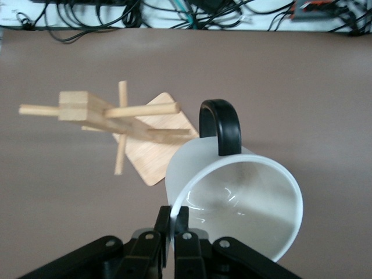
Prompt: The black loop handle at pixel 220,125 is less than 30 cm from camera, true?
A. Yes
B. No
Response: A.

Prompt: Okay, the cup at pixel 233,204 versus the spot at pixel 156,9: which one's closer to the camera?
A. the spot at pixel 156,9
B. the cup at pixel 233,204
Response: B.

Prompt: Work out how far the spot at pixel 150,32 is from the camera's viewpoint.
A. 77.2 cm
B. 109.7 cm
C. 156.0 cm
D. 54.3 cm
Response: D.

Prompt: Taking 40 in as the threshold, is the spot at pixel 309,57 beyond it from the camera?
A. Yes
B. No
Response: B.

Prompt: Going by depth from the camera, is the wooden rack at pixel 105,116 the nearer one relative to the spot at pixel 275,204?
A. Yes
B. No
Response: B.

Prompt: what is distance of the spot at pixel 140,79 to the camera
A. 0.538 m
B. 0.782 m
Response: A.

